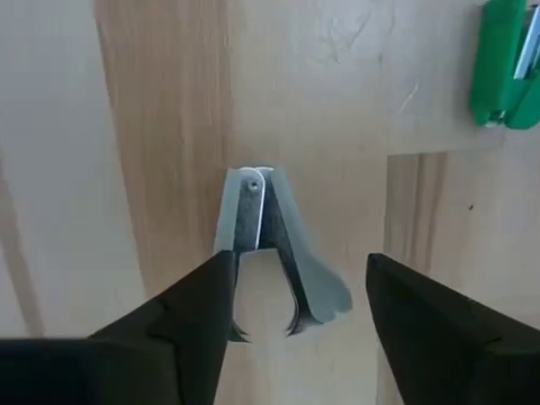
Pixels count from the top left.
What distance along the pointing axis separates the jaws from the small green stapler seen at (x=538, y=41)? 0.021 meters
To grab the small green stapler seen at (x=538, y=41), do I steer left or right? right
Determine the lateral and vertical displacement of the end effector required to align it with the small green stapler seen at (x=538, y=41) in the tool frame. right: 0.069 meters, up: 0.063 meters
